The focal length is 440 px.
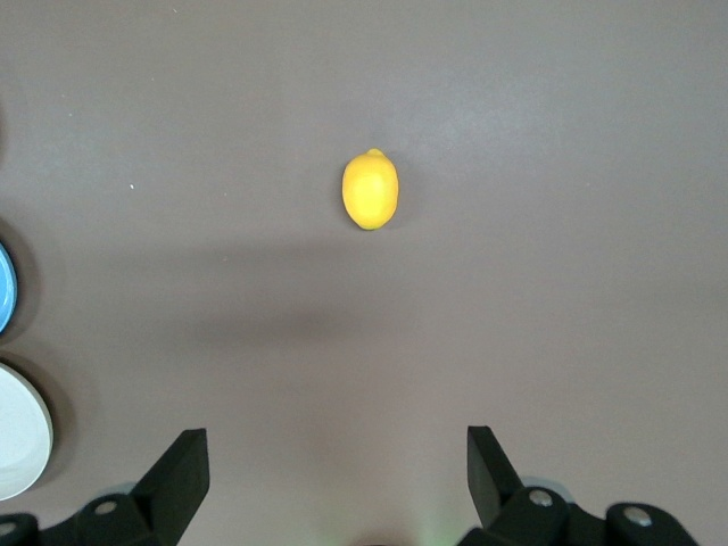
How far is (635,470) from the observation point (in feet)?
1.989

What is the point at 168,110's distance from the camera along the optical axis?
526 millimetres

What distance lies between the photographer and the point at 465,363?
22.89 inches

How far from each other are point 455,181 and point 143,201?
1.275 ft

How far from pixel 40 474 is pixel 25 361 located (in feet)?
0.535

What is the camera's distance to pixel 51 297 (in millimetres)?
581

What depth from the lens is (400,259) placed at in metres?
0.555

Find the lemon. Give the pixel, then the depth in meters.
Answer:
[372, 190], 0.484 meters

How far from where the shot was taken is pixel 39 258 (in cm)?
57.0

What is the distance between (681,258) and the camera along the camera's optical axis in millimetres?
542

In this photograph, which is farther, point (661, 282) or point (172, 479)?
point (661, 282)

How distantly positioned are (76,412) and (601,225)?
0.748 m

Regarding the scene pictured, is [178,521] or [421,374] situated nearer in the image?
[178,521]

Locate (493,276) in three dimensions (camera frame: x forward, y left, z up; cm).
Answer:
(55.6, -15.9, -0.3)

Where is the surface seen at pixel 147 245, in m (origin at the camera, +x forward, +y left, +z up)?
(0.562, 0.282, 0.038)

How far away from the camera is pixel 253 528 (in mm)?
647

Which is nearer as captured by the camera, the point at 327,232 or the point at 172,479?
the point at 172,479

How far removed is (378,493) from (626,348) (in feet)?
1.286
